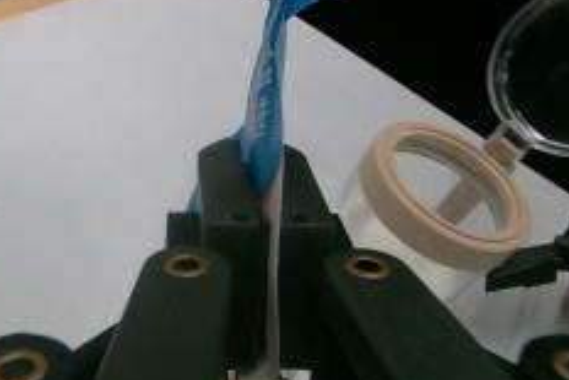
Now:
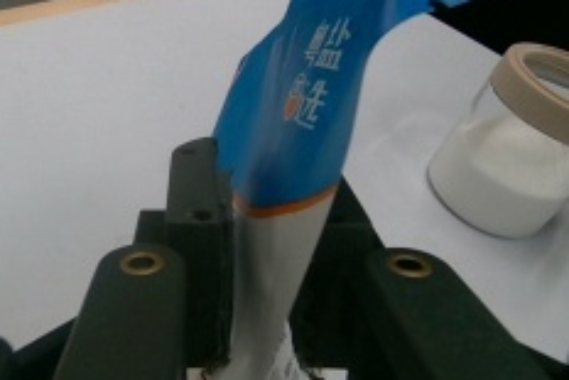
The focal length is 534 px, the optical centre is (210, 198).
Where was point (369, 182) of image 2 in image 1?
hidden
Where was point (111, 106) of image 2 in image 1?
out of view
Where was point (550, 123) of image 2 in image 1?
[422, 240]
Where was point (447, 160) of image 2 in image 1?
hidden
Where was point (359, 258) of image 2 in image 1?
on the gripper
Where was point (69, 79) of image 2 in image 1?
out of view
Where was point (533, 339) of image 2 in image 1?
out of view
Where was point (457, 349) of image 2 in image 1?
on the gripper
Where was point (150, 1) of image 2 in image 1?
out of view
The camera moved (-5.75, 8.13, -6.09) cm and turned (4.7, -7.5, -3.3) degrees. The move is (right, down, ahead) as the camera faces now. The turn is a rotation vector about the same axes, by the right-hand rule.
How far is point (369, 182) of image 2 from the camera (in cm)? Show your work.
In image 1: hidden, so can't triangulate
Estimated depth ≈ 33.7 cm
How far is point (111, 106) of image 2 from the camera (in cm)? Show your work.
In image 1: out of view, so can't triangulate
Estimated depth ≈ 33.2 cm
